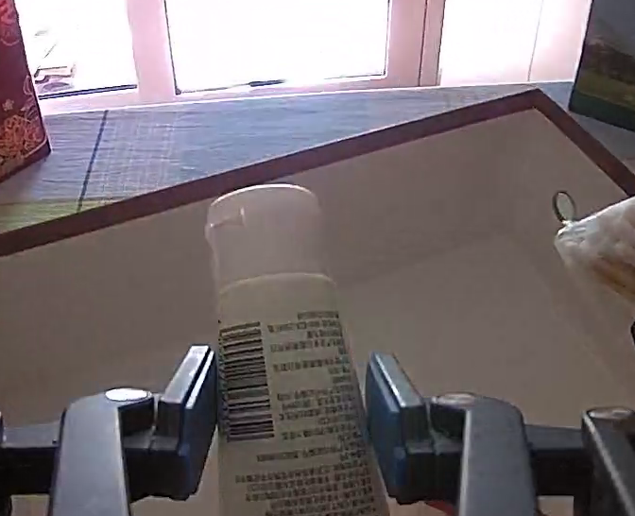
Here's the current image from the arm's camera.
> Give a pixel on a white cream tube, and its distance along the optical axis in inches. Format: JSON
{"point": [286, 342], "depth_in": 5.8}
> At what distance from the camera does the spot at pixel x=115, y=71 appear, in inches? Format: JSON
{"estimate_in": 72.4}
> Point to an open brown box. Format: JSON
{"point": [96, 312]}
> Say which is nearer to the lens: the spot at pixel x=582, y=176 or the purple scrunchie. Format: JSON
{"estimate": null}
